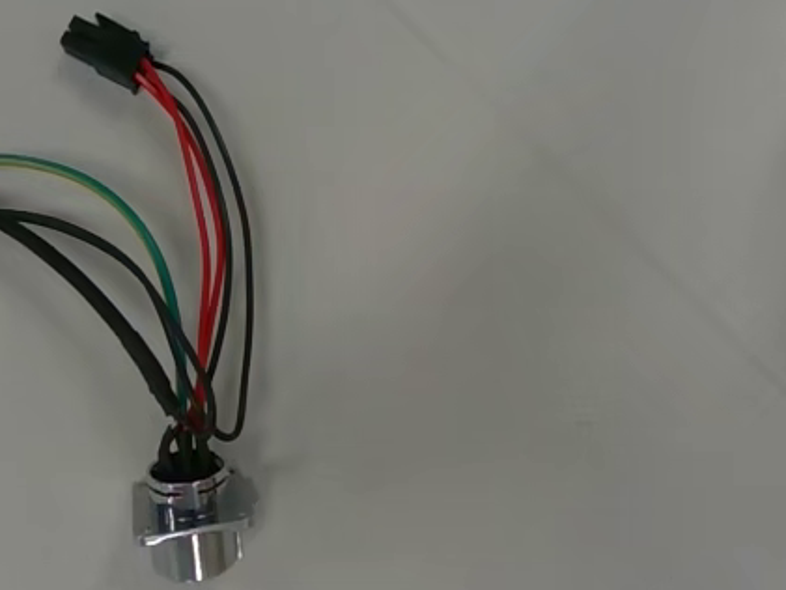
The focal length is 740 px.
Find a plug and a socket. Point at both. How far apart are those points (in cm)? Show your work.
Plug: pixel (103, 53), depth ≈ 22.0 cm
Socket: pixel (193, 533), depth ≈ 19.8 cm
Gap in the image plane ≈ 14.1 cm
Depth gap = 22.0 - 19.8 = 2.2 cm
Distance = √(gap in the image plane² + depth gap²) = √(14.1² + 2.2²) = 14.3 cm
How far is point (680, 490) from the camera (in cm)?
24.1
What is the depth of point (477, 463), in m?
0.232
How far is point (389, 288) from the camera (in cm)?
23.3
